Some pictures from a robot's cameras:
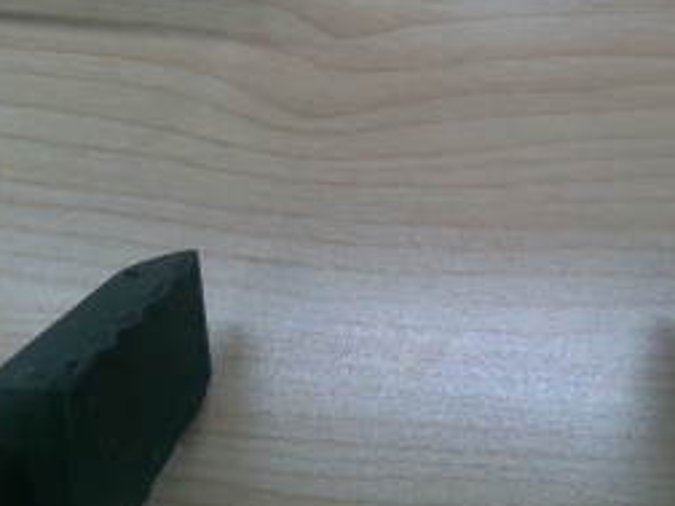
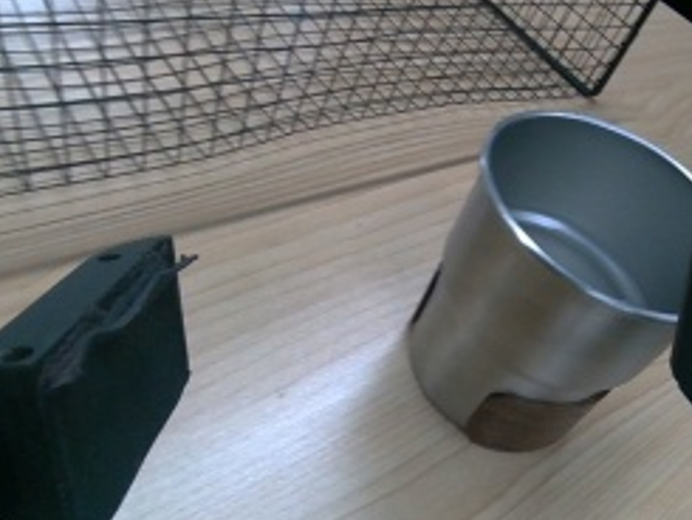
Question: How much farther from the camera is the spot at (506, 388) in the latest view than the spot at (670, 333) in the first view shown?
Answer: 0.073 meters.

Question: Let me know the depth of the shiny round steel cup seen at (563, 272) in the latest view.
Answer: About 0.137 meters.

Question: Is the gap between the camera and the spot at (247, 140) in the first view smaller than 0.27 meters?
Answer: Yes.

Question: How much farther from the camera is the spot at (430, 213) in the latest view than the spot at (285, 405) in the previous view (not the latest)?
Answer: 0.166 meters.

